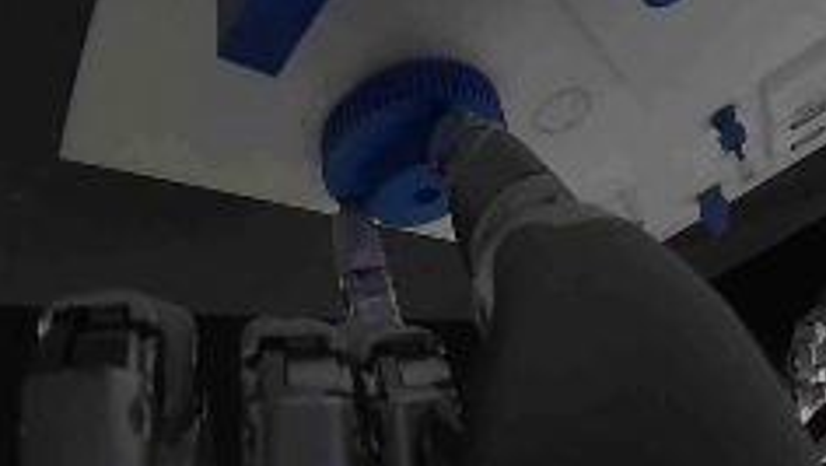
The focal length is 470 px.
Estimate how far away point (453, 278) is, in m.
0.295
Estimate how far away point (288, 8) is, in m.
0.067
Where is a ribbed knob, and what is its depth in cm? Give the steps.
Location: (397, 120)
Opposite edges: (357, 208), (452, 61)
Span in the image = √((452 − 357)² + (208 − 61)²) = 175 px
True span ≈ 4.9 cm
Distance from the camera = focal length × true span ÷ span in the image = 470 × 4.9 ÷ 175 = 13.2 cm
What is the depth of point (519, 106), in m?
0.159
